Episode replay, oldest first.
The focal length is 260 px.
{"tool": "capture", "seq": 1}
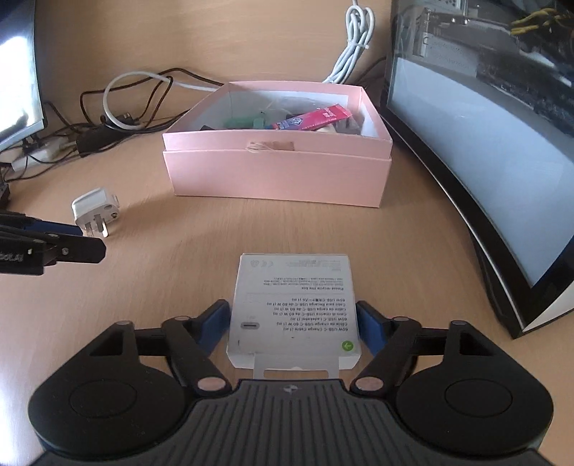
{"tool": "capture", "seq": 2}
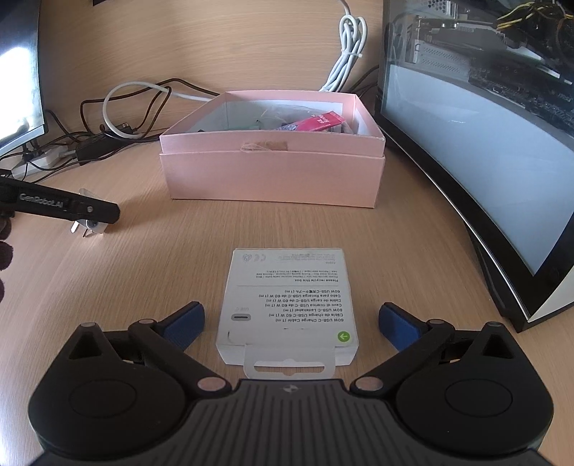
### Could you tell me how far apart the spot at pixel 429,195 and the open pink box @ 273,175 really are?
16.6 centimeters.

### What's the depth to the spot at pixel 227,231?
21.0 centimeters.

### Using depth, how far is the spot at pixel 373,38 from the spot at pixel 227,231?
40.0 centimeters.

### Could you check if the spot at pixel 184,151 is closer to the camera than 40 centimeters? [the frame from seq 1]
Yes.

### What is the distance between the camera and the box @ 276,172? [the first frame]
21.9 centimeters.

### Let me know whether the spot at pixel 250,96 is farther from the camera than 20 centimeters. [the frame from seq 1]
Yes.

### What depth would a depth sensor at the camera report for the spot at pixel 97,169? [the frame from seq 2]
32.8 centimeters.

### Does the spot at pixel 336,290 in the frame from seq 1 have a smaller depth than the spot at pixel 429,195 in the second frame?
Yes.

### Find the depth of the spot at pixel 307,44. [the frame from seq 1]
34.2 centimeters.

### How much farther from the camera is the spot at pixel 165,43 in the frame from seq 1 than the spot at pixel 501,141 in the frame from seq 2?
18.0 centimeters.

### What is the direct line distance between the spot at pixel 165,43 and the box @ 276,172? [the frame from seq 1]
35.0 centimeters.

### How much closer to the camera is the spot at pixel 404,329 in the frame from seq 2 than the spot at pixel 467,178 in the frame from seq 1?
9.5 centimeters.

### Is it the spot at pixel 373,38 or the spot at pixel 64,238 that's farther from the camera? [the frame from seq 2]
The spot at pixel 373,38.

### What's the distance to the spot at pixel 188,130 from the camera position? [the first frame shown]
24.4 centimeters.

